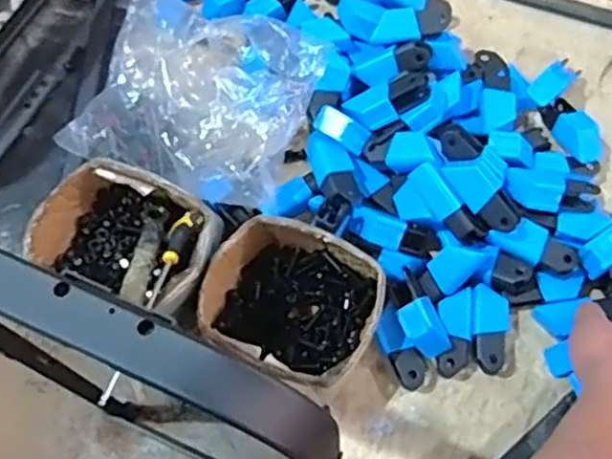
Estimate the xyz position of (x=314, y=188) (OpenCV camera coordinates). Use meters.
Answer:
(0.009, -0.043, 0.707)

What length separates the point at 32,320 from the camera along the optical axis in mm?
354

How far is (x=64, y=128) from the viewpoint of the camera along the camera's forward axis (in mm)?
750

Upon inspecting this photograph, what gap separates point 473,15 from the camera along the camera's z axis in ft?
2.668

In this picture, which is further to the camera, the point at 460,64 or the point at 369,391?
the point at 460,64

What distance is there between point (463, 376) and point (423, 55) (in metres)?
0.333

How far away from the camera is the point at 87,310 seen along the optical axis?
352 mm

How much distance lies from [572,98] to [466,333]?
1.057 feet

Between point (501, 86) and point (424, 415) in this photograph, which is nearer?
point (424, 415)

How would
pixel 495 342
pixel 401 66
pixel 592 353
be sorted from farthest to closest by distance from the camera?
pixel 401 66 > pixel 495 342 > pixel 592 353

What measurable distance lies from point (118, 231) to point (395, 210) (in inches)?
11.41

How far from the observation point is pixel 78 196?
69.8 cm

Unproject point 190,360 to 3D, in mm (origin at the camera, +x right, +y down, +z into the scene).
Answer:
(-58, 66, 343)

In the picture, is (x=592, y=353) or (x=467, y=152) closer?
(x=592, y=353)

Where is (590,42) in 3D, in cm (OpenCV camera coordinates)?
(34.4, -22.6, 79.4)

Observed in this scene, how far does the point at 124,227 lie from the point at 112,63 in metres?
0.186

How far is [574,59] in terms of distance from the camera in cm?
78.3

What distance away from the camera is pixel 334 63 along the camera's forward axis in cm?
71.4

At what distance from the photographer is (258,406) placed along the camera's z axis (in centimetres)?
34.5

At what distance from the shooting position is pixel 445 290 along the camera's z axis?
2.105ft

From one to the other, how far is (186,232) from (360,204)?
6.91 inches

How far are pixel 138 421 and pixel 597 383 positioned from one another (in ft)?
3.722

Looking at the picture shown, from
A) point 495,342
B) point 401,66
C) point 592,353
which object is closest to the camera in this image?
point 592,353
